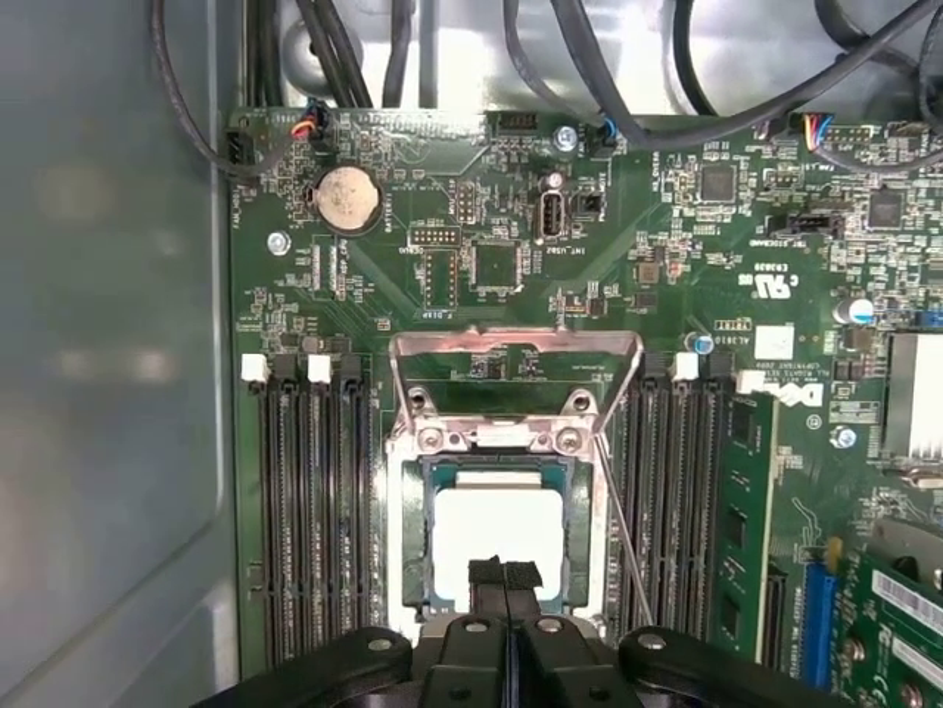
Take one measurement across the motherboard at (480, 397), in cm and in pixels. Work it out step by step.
True span ≈ 23.8 cm
Opposite edges: (234, 389), (932, 413)
Span in pixels = √((932 − 234)² + (413 − 389)²) = 698 px
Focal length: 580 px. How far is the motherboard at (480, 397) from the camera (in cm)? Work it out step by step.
Distance = focal length × true span / span in pixels = 580 × 23.8 / 698 = 19.8 cm
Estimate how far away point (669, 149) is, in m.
0.197
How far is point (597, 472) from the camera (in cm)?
20.4
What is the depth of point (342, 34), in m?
0.199
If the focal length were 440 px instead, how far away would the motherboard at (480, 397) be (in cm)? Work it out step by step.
Distance = focal length × true span / span in pixels = 440 × 23.8 / 698 = 15.0 cm
